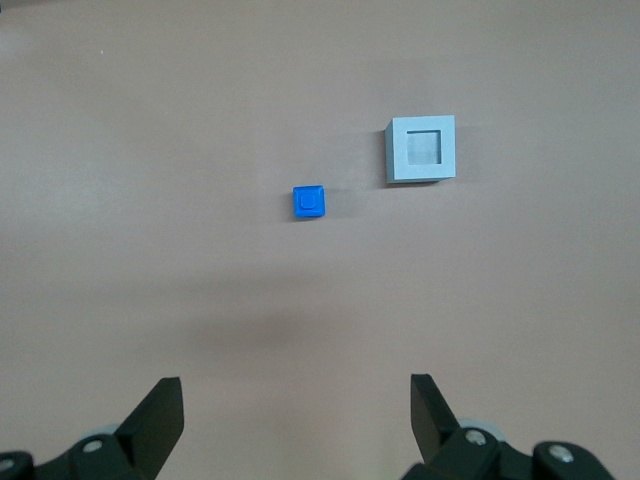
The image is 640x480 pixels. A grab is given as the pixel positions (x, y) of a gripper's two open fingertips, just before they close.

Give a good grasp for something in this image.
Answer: [[289, 202], [330, 201]]

